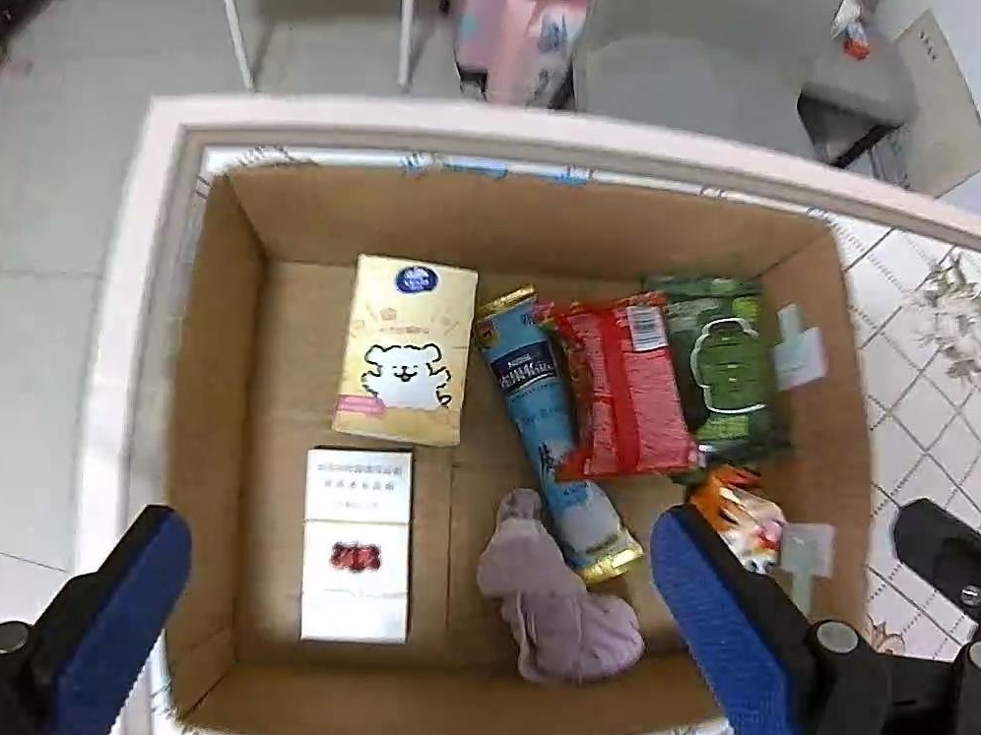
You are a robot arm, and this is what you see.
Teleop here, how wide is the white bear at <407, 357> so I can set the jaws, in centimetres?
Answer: About 4.4 cm, judging by the image.
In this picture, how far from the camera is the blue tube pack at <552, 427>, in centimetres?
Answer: About 33.0 cm.
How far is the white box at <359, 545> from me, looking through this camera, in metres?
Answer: It's 0.314 m away.
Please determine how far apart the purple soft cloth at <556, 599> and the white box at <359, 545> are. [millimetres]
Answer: About 109 mm apart.
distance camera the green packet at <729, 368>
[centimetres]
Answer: Estimated at 31.3 cm.
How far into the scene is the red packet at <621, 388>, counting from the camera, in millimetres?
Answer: That's 311 mm.
